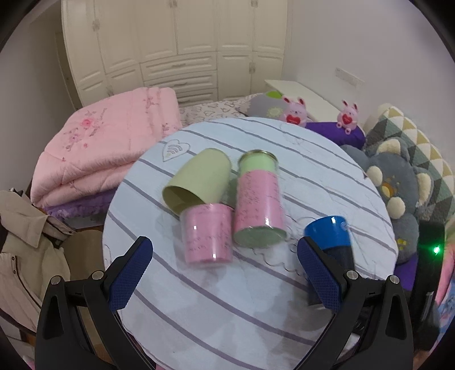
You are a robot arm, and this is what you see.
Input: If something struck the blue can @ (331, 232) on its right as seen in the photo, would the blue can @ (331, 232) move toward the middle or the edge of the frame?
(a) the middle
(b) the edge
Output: a
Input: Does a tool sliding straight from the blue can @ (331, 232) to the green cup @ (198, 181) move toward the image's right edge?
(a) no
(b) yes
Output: a
